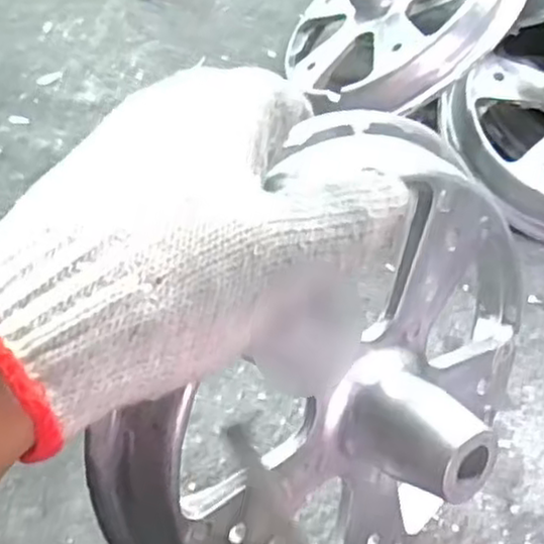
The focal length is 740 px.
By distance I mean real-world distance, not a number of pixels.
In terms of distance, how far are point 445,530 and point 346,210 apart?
22.7 cm

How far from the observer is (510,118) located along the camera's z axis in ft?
1.952

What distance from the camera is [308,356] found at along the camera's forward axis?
0.266 metres

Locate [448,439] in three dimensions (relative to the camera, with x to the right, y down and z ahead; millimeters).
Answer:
(61, 58, 257)

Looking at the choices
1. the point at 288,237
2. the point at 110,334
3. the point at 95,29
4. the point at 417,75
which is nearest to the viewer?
the point at 110,334

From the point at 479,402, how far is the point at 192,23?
53.1cm

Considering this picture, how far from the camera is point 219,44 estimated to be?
720mm

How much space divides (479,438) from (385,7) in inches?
16.19

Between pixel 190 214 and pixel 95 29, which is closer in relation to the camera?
pixel 190 214

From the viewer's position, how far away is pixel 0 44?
693mm

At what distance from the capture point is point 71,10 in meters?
0.738

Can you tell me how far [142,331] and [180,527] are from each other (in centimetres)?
9.2

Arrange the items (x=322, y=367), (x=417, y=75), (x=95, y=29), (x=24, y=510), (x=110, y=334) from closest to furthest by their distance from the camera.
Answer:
1. (x=110, y=334)
2. (x=322, y=367)
3. (x=24, y=510)
4. (x=417, y=75)
5. (x=95, y=29)

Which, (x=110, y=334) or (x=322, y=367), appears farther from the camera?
(x=322, y=367)

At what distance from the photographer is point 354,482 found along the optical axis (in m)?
0.305

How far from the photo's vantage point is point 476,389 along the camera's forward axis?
1.113 ft

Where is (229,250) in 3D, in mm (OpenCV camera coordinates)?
(-11, -6, 199)

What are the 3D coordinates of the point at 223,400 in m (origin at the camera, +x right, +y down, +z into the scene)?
(-0.028, 0.075, 0.431)

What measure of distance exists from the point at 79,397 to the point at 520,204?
0.429m

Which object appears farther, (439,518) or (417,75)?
(417,75)

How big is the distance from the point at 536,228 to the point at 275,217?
383 millimetres

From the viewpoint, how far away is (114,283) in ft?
0.617

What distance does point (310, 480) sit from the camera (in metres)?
0.285
